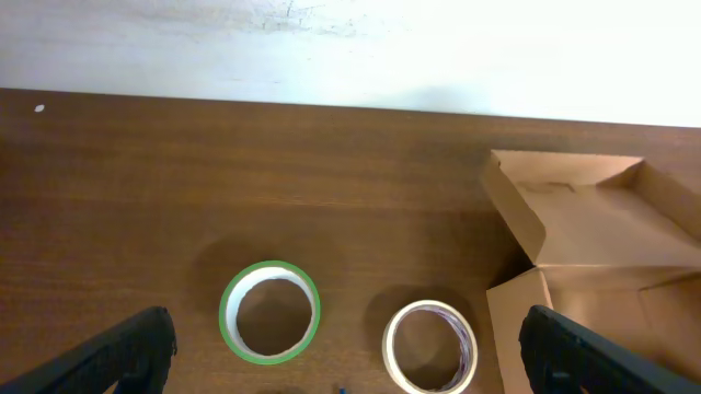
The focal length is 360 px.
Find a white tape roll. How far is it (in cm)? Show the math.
Location: (429, 305)
Edges: (382, 346), (475, 346)
Size in pixels = 475 - 382 = 93 px
Actual size ≈ 9.2 cm
Depth = focal length * actual size / size in pixels = 360 * 9.2 / 93 = 35.6 cm
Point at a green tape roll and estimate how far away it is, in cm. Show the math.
Location: (266, 269)
Edges: (269, 261), (269, 363)
Size in pixels = 363 - 261 = 102 px
Actual size ≈ 8.8 cm
Depth = focal length * actual size / size in pixels = 360 * 8.8 / 102 = 31.1 cm
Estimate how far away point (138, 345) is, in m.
0.08
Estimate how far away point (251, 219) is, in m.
0.40
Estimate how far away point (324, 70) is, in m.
0.43
